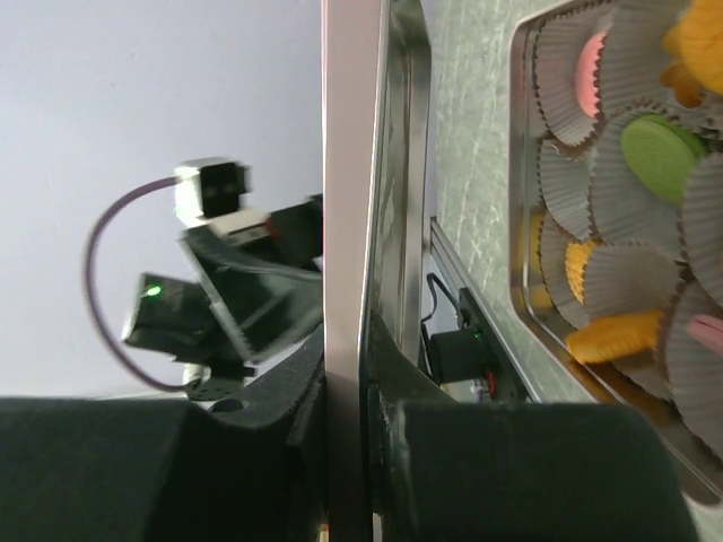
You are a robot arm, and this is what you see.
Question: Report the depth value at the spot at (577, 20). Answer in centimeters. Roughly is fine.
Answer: 24cm, roughly.

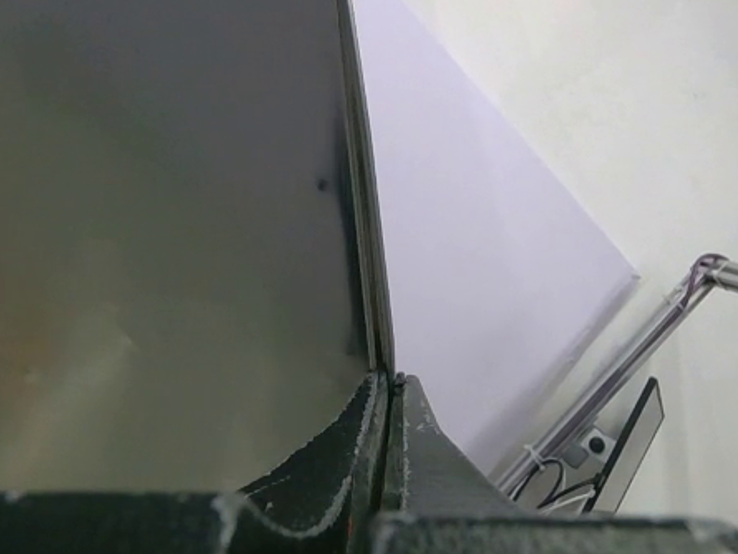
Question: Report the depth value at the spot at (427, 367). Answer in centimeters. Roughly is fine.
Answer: 96cm, roughly.

